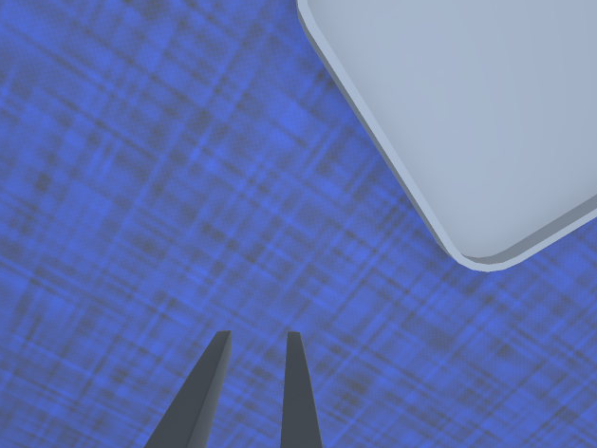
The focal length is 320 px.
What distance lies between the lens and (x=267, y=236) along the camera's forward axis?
0.148 m

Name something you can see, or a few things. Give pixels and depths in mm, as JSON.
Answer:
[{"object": "tray", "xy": [476, 110], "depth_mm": 131}]

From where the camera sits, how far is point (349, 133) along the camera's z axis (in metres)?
0.136

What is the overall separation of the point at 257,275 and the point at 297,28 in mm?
107

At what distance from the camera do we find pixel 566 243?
150 mm

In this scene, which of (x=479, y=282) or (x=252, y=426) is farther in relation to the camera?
(x=252, y=426)

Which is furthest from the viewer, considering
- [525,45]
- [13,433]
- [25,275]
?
[13,433]

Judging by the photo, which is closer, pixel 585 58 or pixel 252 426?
pixel 585 58

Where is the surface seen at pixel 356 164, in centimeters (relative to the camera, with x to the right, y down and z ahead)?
(2.5, -2.6, 14.0)

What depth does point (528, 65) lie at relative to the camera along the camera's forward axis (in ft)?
0.416

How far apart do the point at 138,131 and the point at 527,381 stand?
0.752 ft

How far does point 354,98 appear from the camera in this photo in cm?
12.2

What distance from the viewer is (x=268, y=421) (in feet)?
0.581

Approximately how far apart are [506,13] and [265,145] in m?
0.105

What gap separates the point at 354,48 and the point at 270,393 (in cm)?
17.0

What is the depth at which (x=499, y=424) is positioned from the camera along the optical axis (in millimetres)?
179

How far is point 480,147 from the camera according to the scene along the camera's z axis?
0.443 ft

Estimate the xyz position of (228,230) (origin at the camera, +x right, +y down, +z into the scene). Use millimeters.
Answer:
(-32, 3, 147)
